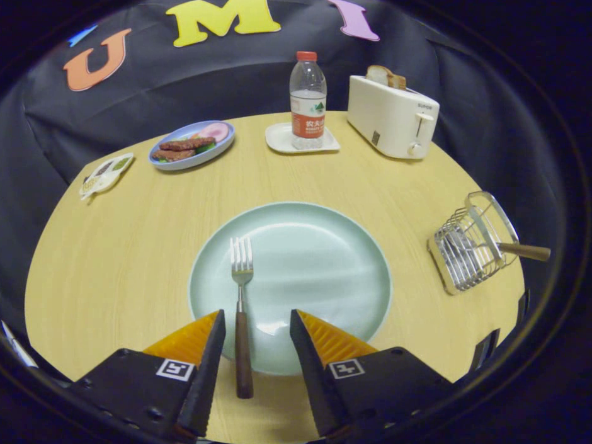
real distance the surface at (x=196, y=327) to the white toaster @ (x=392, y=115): 42 centimeters
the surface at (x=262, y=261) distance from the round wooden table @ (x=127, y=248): 22 centimeters
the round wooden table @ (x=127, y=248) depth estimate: 23 centimeters
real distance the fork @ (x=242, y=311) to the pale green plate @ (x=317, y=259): 11 centimeters
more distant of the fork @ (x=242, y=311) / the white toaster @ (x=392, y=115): the white toaster
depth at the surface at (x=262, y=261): 23 centimeters
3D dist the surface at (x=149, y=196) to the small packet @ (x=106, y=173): 23 centimeters
